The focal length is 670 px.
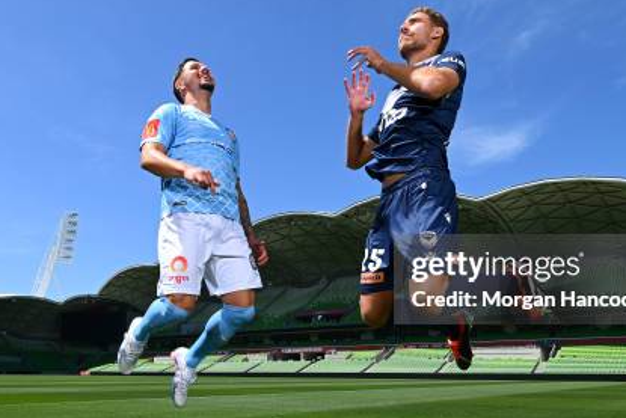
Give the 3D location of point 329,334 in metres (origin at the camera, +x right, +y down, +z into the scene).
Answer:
(1.90, 14.34, 77.36)

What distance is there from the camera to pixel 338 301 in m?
72.8

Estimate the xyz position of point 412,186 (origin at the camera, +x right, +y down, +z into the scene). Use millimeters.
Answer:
(461, -106, 3090)

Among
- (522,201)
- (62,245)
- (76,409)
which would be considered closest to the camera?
(76,409)

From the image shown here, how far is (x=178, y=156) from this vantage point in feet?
13.3

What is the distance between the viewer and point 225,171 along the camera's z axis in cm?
415

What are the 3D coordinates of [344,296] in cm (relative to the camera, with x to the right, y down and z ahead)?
(335, 924, 7124)

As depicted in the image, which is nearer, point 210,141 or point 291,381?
point 210,141

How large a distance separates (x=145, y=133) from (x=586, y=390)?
28.2 m

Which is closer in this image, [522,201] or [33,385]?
[33,385]

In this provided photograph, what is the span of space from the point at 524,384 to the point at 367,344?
3614cm

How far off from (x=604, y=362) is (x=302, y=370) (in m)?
26.7

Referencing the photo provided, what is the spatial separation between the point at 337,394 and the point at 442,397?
3504mm

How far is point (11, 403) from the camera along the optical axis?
16.0 meters

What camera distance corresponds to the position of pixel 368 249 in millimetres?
3135

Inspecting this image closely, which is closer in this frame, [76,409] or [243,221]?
[243,221]

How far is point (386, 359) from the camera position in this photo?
63.5 m

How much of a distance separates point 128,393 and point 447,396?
9878 millimetres

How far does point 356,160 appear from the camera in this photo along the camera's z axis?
131 inches

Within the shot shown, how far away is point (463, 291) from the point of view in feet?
11.1

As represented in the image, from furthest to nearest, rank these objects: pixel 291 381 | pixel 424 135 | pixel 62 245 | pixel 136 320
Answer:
pixel 62 245 > pixel 291 381 > pixel 136 320 > pixel 424 135

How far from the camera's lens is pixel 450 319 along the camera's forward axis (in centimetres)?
305

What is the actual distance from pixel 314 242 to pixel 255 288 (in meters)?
63.8
